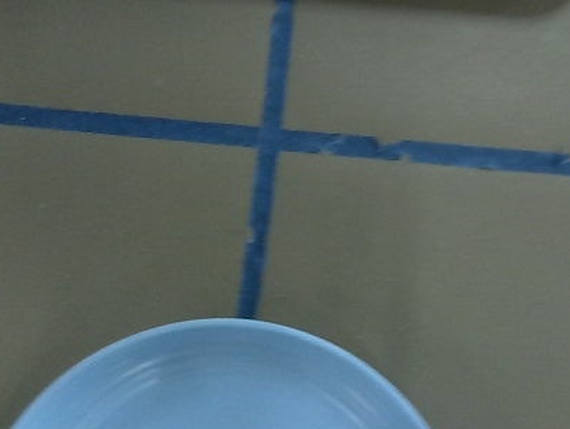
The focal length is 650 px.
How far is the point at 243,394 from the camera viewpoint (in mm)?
276

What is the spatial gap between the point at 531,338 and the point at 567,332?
0.016m

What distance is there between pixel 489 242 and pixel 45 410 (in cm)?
20.0

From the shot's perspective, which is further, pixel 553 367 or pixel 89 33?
pixel 89 33

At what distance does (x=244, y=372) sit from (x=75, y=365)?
0.250 ft

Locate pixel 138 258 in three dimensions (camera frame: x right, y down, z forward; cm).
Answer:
(-6.5, 2.0, 29.1)

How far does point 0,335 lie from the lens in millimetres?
289

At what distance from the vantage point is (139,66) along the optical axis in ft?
0.991

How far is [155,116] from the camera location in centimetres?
29.9

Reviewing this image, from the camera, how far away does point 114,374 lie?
267 mm

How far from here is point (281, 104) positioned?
0.297 meters

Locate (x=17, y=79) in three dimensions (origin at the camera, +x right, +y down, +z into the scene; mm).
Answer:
(-123, -62, 304)

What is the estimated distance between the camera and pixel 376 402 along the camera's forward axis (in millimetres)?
261

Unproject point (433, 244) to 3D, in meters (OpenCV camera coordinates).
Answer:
(0.066, 0.013, 0.285)

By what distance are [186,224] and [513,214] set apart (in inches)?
5.72

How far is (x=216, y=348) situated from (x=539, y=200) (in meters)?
0.155

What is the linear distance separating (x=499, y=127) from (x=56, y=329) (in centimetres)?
21.7

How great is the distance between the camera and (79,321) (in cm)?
28.8

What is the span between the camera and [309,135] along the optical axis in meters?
0.295

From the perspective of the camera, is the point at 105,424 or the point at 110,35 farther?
the point at 110,35

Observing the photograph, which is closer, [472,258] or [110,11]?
[472,258]
